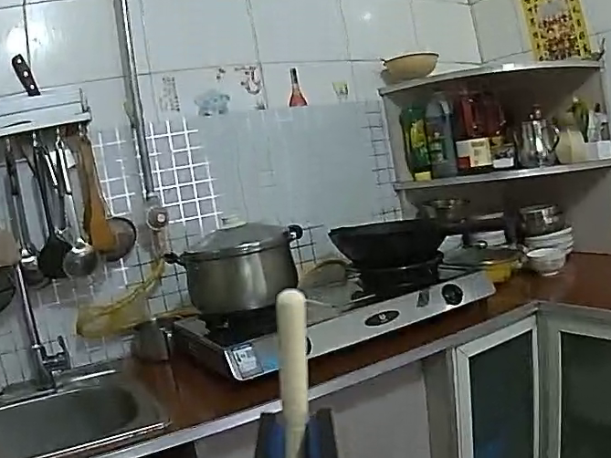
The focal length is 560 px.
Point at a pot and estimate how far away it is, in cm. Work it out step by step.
Location: (241, 267)
Edges: (230, 225), (247, 311)
Apparent size = √((247 − 230)² + (311 − 225)²) = 88 px
True size ≈ 19.0 cm
Distance = focal length × true size / apparent size = 560 × 19.0 / 88 = 120.9 cm
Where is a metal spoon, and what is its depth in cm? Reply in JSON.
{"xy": [79, 263], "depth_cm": 126.8}
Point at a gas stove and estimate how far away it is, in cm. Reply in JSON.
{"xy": [347, 312], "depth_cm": 118.2}
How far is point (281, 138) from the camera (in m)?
1.644
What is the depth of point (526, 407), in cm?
138.2
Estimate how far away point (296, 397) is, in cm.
11.9
